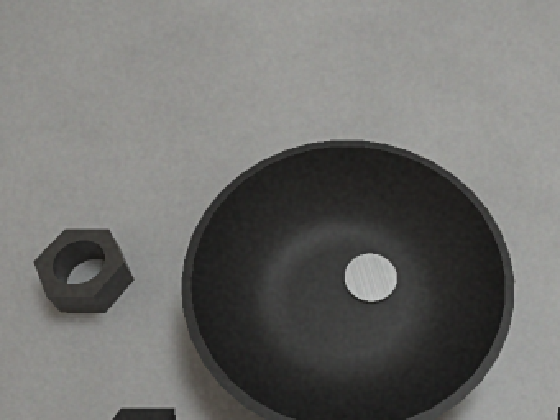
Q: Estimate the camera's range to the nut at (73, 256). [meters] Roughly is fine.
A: 0.23 meters
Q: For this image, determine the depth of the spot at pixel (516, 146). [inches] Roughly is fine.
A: 10 inches
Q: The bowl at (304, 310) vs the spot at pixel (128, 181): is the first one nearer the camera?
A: Yep
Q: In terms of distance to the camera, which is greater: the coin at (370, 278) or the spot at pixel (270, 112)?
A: The spot at pixel (270, 112)
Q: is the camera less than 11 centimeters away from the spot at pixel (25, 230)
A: Nope
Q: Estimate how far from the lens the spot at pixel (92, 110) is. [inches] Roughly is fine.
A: 11 inches
